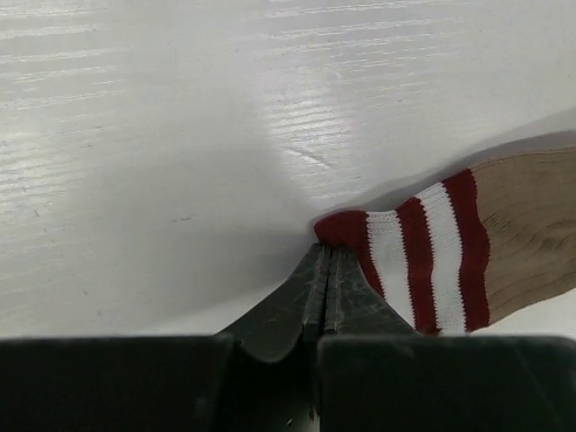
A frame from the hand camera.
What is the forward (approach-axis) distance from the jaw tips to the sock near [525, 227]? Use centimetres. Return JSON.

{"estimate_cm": 1.7}

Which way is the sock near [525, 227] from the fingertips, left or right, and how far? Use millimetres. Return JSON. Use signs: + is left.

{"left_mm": -70}

